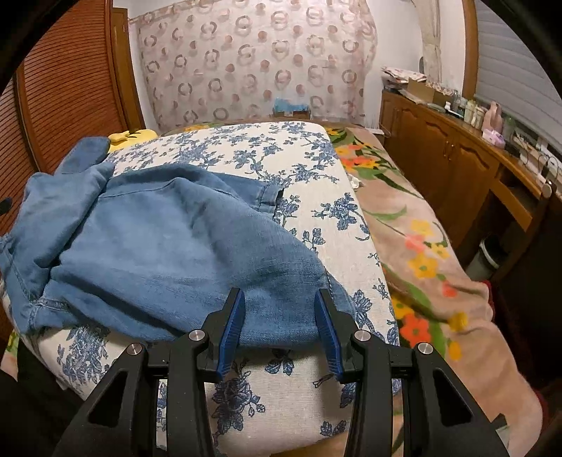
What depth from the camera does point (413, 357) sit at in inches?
2.52

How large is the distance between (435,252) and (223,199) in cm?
57.1

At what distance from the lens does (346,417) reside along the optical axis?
3.62 inches

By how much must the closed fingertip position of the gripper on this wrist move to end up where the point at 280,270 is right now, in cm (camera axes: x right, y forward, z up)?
(0.0, 1.4, 1.7)

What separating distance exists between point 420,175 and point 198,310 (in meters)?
1.610

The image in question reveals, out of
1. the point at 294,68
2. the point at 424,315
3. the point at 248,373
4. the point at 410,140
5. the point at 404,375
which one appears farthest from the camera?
the point at 294,68

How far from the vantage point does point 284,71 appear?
1.507 metres

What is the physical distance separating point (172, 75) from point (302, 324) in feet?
7.706

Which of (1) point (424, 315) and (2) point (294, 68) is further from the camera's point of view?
(2) point (294, 68)

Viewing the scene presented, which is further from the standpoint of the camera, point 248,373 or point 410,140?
point 410,140

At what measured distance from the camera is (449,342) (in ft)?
1.081

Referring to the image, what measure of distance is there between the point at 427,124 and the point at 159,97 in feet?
7.707

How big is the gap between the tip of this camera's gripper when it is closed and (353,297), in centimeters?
6.1

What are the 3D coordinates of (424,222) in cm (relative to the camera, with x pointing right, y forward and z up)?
(45.8, 57.5, 6.1)

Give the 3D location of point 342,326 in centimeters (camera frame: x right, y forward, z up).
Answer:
(2.7, 8.5, -3.6)

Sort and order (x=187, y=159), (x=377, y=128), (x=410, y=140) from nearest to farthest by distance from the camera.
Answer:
(x=187, y=159) → (x=410, y=140) → (x=377, y=128)

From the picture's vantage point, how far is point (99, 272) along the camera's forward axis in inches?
5.79

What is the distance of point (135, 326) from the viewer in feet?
0.409

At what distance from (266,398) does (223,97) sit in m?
2.190

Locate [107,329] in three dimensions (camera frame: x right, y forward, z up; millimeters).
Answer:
(-140, 127, -72)

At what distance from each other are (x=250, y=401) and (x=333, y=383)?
5.1cm

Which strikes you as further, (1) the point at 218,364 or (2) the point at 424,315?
(2) the point at 424,315

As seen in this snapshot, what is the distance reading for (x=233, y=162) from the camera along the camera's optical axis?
1.000 feet

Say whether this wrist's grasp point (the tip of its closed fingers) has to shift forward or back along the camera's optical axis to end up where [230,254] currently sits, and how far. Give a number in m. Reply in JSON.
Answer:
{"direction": "forward", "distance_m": 0.034}

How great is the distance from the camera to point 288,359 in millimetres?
123

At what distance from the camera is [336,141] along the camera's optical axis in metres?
1.028

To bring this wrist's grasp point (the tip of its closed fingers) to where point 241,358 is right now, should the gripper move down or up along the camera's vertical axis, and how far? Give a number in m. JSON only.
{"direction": "down", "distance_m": 0.038}
